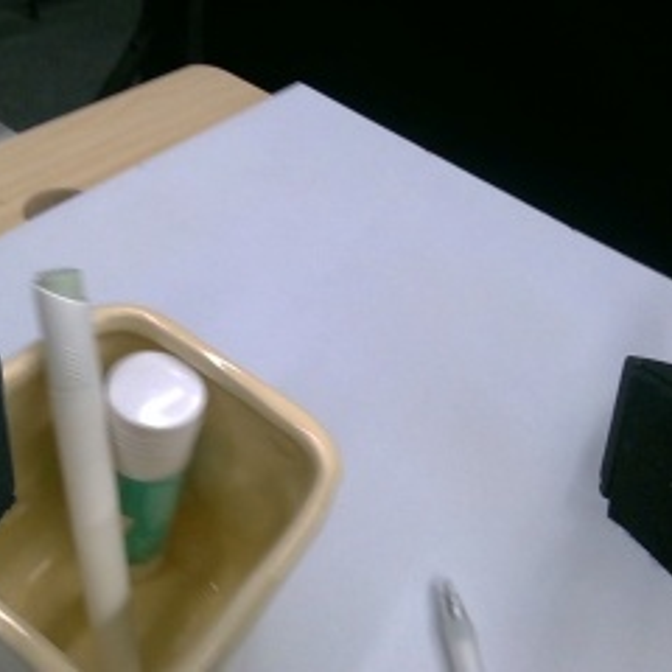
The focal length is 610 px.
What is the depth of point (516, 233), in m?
0.429
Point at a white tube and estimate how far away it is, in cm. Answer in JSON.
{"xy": [65, 309], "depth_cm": 14.0}
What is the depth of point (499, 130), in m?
1.140
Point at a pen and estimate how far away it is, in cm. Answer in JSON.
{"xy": [460, 642], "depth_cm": 22.9}
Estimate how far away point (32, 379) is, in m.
0.153
